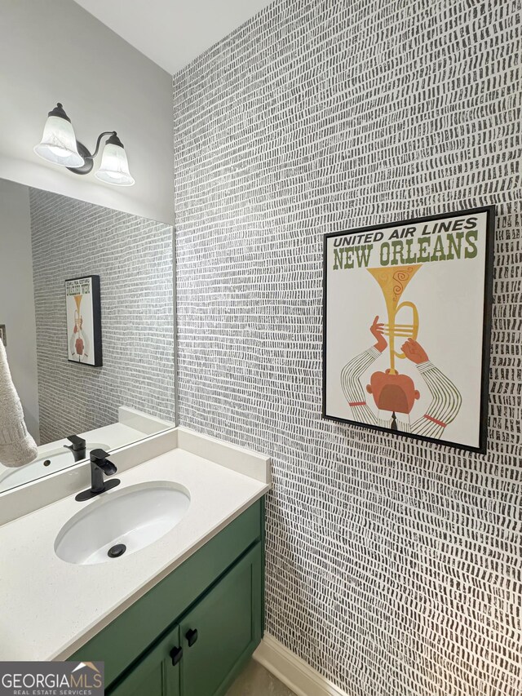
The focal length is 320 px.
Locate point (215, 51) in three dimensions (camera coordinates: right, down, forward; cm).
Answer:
(-19, -127, 136)

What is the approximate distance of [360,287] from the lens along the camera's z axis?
1.00 metres

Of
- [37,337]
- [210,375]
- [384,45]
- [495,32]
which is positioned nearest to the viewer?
[495,32]

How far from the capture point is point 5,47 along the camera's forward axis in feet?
3.39

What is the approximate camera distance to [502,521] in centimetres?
84

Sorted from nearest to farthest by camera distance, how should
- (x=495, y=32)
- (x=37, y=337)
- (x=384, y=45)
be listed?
(x=495, y=32)
(x=384, y=45)
(x=37, y=337)

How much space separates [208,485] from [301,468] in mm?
389

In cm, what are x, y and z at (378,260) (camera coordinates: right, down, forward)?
(35, -26, 96)

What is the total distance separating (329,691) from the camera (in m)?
1.18

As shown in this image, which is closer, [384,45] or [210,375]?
[384,45]

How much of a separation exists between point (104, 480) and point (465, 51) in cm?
183

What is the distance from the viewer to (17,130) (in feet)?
3.47

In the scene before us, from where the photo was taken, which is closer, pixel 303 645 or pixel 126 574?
pixel 126 574

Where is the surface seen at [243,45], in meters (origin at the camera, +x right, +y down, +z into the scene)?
(-0.07, -1.21, 1.27)

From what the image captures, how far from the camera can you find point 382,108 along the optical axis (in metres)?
0.96

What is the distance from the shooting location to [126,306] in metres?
1.42

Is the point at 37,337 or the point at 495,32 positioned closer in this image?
the point at 495,32

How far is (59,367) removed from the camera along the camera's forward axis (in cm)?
120

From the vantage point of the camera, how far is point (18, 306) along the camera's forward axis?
1082mm

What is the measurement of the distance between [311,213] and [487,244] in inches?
21.8

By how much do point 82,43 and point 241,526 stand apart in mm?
1945

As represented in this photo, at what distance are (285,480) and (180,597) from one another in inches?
20.2

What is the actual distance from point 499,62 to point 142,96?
4.49ft
